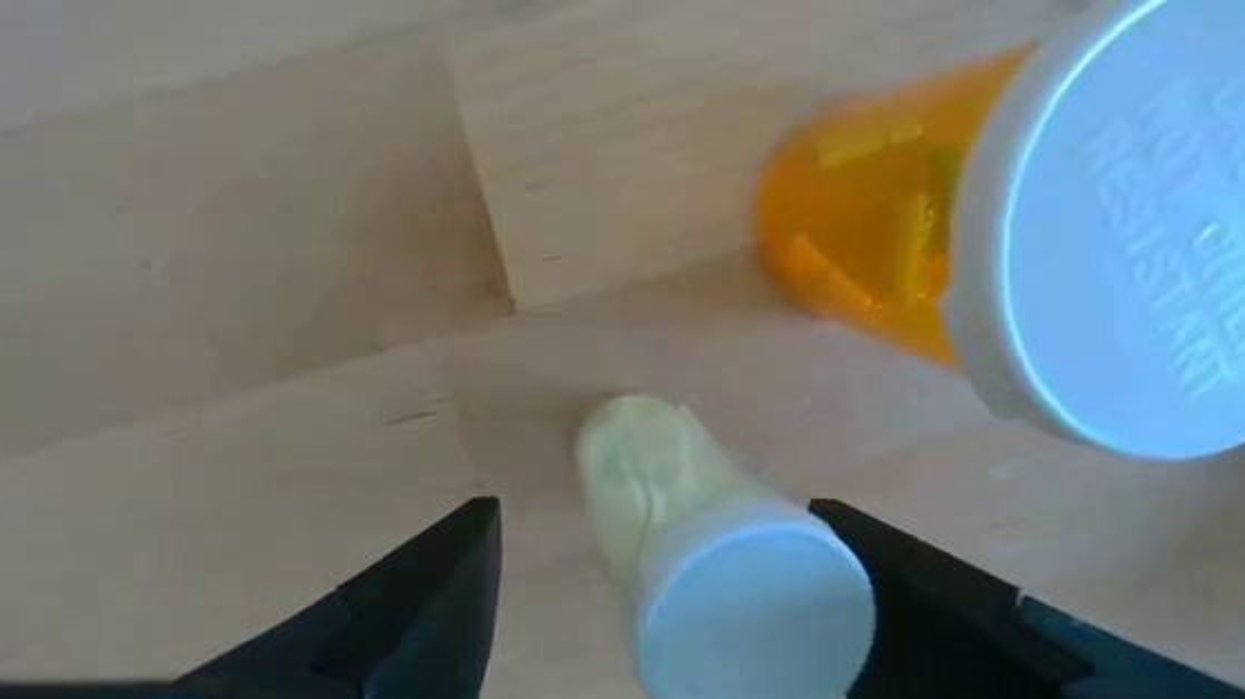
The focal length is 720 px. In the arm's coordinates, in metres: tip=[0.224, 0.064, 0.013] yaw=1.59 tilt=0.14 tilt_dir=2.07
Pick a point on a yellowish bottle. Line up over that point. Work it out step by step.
Yellowish bottle: at (713, 566)
Spot straight below the gripper: (666, 518)
Gap right in the image ~ -0.004 m
Gap up in the image ~ 0.013 m (measured parallel to the ground, though from here the point appears below the landing spot)
Image right, in the arm's axes = (cos(yaw), sin(yaw)) = (cos(1.59), sin(1.59)) = (-0.019, 1.000)
Image up, in the arm's axes = (-sin(yaw), cos(yaw)) = (-1.000, -0.019)
Move = gap right * image right + gap up * image up = -0.004 * (-0.019, 1.000) + 0.013 * (-1.000, -0.019) = (-0.013, -0.004) m
Target = tip + move = (0.224, 0.064) + (-0.013, -0.004) = (0.211, 0.060) m
Distance to move = sqrt((-0.013)**2 + (-0.004)**2) = 0.014 m
Lined up before the move (within 0.02 m)? 0.014 < 0.02, so yes
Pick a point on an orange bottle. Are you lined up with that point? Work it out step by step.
Orange bottle: at (998, 223)
Spot straight below the gripper: (666, 518)
Gap right in the image ~ 0.018 m
Gap up in the image ~ 0.046 m
Image right, in the arm's axes = (cos(yaw), sin(yaw)) = (cos(1.59), sin(1.59)) = (-0.019, 1.000)
Image up, in the arm's axes = (-sin(yaw), cos(yaw)) = (-1.000, -0.019)
Move = gap right * image right + gap up * image up = 0.018 * (-0.019, 1.000) + 0.046 * (-1.000, -0.019) = (-0.046, 0.017) m
Target = tip + move = (0.224, 0.064) + (-0.046, 0.017) = (0.178, 0.081) m
Distance to move = sqrt((-0.046)**2 + 0.017**2) = 0.049 m
Lined up (within 0.02 m)? 0.049 >= 0.02, so no
